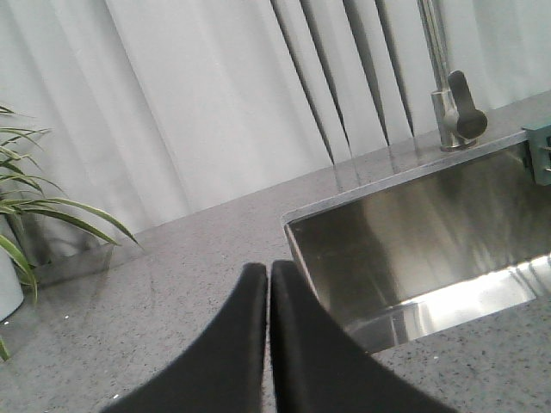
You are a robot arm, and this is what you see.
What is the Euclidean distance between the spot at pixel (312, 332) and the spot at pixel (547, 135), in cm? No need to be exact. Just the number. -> 65
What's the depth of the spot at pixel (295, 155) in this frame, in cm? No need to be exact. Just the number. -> 78
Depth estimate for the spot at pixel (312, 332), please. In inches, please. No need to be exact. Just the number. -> 3
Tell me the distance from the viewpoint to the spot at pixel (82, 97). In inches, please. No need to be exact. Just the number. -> 29
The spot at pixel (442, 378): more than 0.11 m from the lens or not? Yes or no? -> yes
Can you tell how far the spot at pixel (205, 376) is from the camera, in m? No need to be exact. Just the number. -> 0.07
